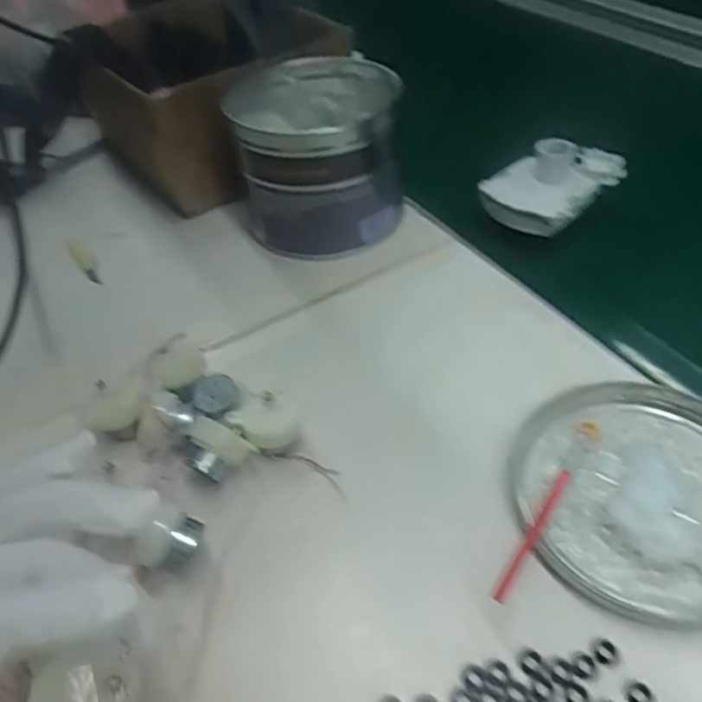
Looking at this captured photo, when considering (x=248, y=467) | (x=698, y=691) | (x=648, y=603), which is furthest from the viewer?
(x=248, y=467)

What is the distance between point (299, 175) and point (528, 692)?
0.324 meters

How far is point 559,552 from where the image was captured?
0.945 ft

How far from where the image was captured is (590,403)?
343 mm

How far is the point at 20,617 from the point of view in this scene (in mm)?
177

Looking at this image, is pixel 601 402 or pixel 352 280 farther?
pixel 352 280

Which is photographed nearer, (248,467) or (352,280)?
(248,467)

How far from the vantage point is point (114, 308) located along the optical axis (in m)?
0.452

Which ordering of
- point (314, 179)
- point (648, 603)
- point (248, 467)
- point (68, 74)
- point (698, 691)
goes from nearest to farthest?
point (698, 691), point (648, 603), point (248, 467), point (314, 179), point (68, 74)

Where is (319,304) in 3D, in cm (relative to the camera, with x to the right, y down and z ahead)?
(-2.2, -3.3, 42.7)

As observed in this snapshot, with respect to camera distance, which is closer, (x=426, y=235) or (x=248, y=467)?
(x=248, y=467)

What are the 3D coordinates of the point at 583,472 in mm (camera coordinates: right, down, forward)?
(122, 64, 320)

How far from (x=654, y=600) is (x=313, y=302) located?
0.269 m

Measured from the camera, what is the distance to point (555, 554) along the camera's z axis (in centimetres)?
28.7

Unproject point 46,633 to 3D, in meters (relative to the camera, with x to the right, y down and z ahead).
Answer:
(-0.087, 0.081, 0.173)

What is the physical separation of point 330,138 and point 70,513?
279 mm

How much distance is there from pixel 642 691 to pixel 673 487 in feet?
0.341

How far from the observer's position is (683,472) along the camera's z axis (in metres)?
0.317

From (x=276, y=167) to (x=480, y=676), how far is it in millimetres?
322

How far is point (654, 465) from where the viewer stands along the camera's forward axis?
318mm

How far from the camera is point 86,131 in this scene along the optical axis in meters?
0.643

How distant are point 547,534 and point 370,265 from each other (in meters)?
0.236

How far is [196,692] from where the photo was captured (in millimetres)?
257
